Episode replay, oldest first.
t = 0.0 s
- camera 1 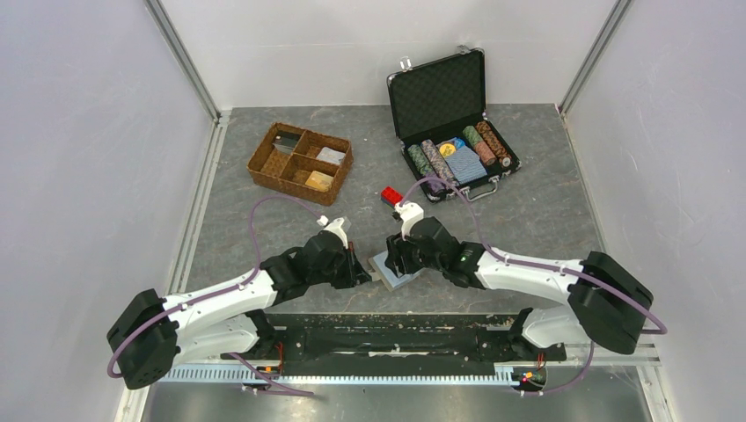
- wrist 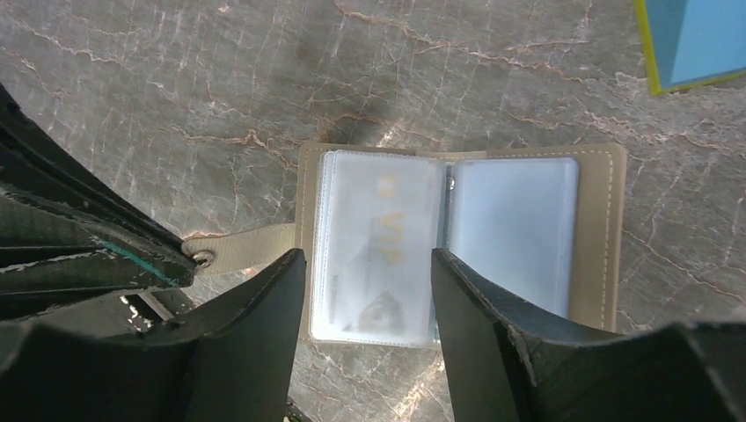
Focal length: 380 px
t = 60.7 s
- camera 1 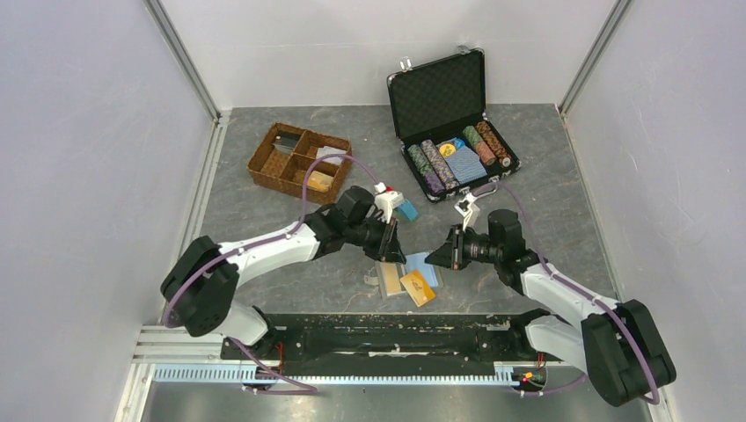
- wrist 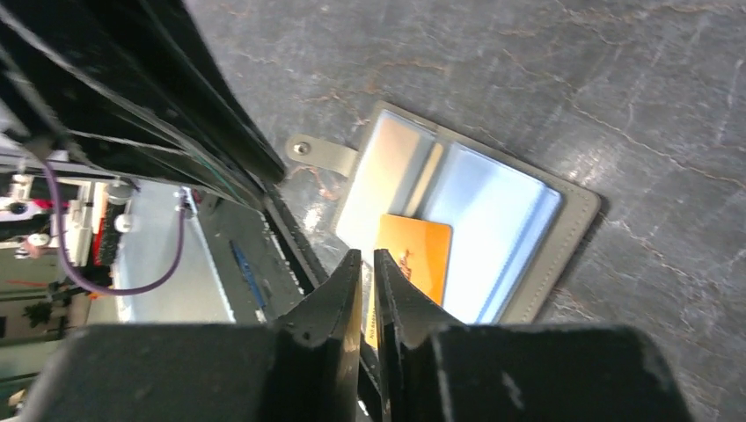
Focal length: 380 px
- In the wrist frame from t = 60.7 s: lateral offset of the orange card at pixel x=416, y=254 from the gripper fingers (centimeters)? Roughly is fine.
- Lining my fingers up with the orange card at pixel x=416, y=254 takes a sideways move of 3 cm right.
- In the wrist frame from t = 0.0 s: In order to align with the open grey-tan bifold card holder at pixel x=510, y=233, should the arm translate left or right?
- To bring the tool in line with the open grey-tan bifold card holder at pixel x=510, y=233, nudge it right.
